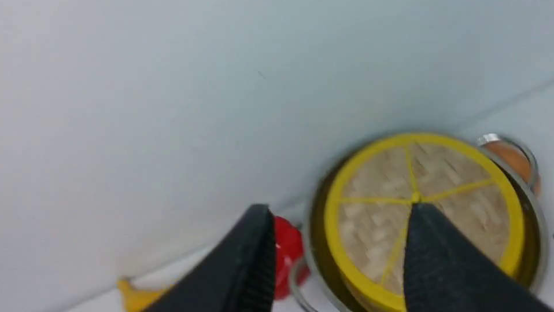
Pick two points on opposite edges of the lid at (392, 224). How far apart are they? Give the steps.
Actual size ≈ 22.5 cm
Edge pixels: (328, 245), (511, 186)
Size in pixels = sqrt((511 - 328)^2 + (245 - 186)^2) = 192 px
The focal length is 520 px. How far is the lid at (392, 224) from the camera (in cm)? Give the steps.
Distance = focal length * actual size / size in pixels = 520 * 22.5 / 192 = 60.9 cm
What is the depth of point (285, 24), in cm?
49.0
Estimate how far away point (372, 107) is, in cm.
61.9
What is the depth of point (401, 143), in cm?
66.7
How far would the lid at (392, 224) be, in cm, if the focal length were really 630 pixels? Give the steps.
Distance = focal length * actual size / size in pixels = 630 * 22.5 / 192 = 73.8 cm
